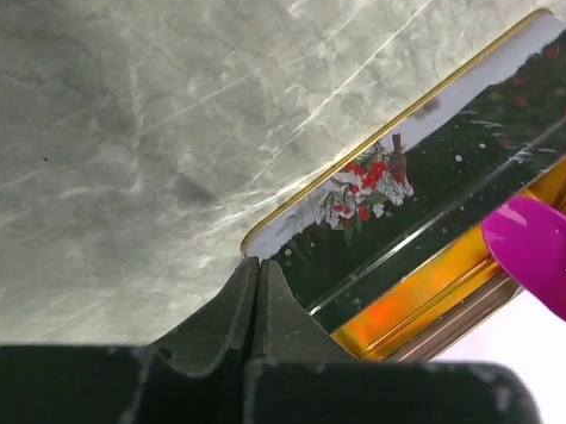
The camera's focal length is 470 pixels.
The surface at (x=551, y=254) — depth?
A. 6.1 centimeters
B. 13.3 centimeters
C. 29.2 centimeters
C
The surface at (x=35, y=48) — depth?
A. 4.3 centimeters
B. 2.0 centimeters
C. 9.4 centimeters
C
The surface at (x=557, y=200) — depth?
A. 28.4 centimeters
B. 17.3 centimeters
A
The surface at (x=14, y=125) — depth?
A. 30.1 centimeters
B. 17.7 centimeters
C. 10.4 centimeters
C
